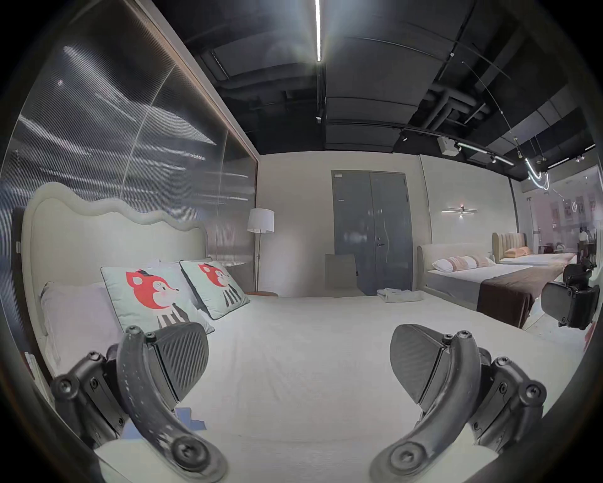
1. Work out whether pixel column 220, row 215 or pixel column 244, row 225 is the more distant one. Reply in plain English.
Pixel column 244, row 225 is the more distant one.
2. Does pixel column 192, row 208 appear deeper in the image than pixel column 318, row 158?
No.
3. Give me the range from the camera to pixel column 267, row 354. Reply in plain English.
About 55 cm.
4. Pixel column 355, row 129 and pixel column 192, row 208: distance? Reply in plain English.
Looks like 258 cm.
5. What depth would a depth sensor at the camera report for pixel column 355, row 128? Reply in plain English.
About 239 cm.
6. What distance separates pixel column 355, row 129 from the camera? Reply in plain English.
The camera is 243 cm from pixel column 355, row 129.
